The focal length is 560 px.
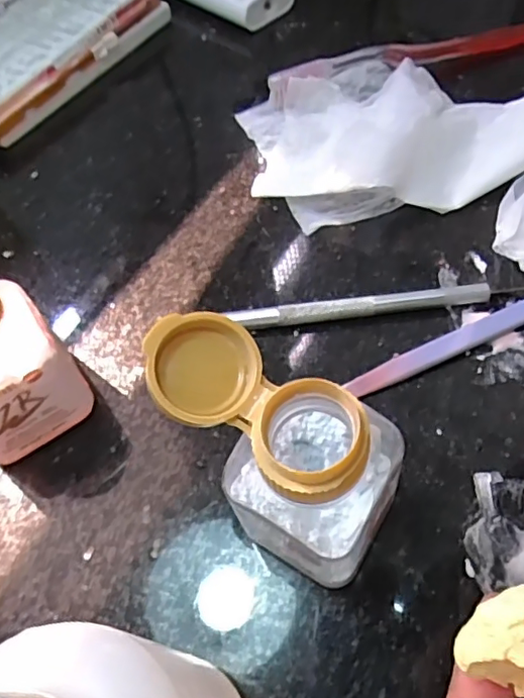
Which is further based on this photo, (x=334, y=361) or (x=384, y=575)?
(x=334, y=361)

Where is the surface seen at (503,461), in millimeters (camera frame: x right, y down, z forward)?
(85, 39, 197)

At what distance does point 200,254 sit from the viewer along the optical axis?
0.26 meters

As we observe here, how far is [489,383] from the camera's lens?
0.696ft

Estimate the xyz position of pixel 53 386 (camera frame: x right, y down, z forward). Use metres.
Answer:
(-0.069, 0.011, 0.199)

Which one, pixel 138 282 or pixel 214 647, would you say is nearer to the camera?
pixel 214 647

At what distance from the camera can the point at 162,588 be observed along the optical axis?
0.19 metres

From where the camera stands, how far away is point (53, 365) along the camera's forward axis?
0.20 m

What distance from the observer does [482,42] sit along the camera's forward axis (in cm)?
31.2

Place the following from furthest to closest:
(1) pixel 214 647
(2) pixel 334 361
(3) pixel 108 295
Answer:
(3) pixel 108 295 > (2) pixel 334 361 > (1) pixel 214 647

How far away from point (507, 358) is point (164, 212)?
0.17 meters

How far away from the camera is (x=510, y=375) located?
0.698 feet

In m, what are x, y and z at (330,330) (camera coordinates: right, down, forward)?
(0.029, -0.008, 0.232)

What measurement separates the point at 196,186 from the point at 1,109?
12.0 cm

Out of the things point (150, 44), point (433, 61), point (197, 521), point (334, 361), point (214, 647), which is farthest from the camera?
point (150, 44)

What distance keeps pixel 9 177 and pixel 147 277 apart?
0.365ft

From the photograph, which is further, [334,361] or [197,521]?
[334,361]

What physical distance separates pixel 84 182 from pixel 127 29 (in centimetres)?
13.1

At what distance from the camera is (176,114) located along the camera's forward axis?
0.32 meters

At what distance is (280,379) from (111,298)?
8.7 centimetres

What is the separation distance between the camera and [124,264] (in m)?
0.27

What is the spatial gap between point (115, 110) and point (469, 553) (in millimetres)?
295

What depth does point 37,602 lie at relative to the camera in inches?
7.67
